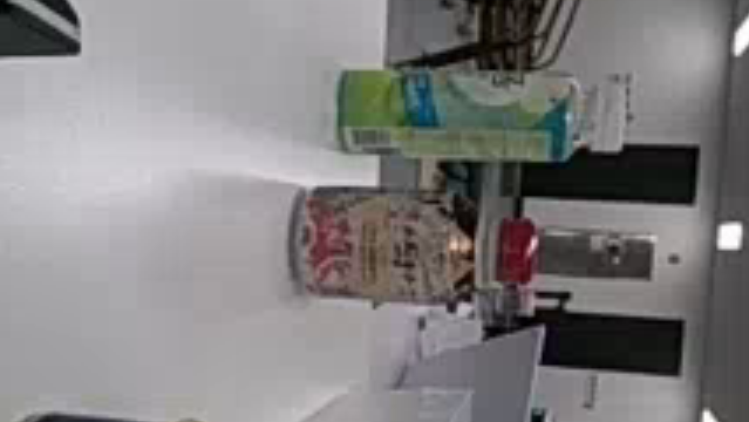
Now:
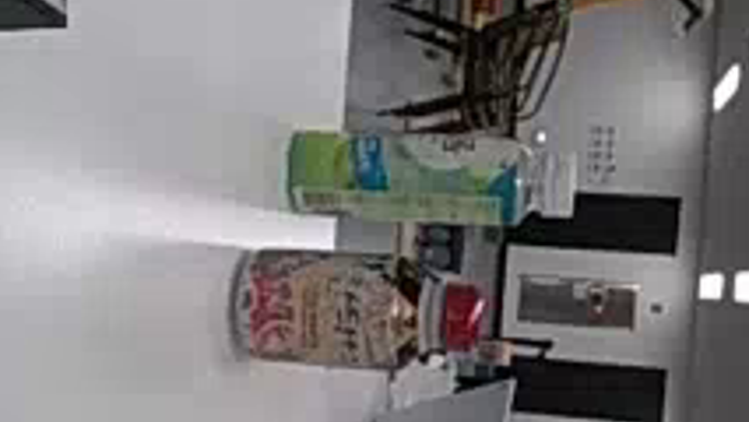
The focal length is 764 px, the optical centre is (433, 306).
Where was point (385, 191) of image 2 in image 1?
[435, 128]
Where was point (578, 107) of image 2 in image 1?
[595, 54]
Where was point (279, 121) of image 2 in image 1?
[328, 59]
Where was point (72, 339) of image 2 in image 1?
[155, 268]
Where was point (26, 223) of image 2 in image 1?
[113, 152]
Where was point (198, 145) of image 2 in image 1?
[258, 81]
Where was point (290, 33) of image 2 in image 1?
out of view
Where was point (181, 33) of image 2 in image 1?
out of view
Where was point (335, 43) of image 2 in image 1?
out of view
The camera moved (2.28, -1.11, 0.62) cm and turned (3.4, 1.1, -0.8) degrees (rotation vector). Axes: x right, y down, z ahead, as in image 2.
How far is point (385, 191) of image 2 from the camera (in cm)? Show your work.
Match in image 1: (435, 128)
Lens distortion: small
With the camera's turn undone = (435, 128) rotated by (-3.4, -1.1, 0.8) degrees = (423, 175)
Disparity in x = 423 - 385 = 38 px
Pixels from centre = 423 - 433 = -10 px
Depth = (focal length * move right - pixels from centre * move ahead) / disparity = (764 * 2.28 - (-10) * 0.62) / 38 = (1741.92 - (-6.2)) / 38 = 1748.12 / 38 = 46.0 cm
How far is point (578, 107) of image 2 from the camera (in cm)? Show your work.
Match in image 1: (595, 54)
Lens distortion: small
With the camera's turn undone = (595, 54) rotated by (-3.4, -1.1, 0.8) degrees = (580, 106)
Disparity in x = 580 - 578 = 2 px, too small to triangulate
Depth ~ 915.1 cm
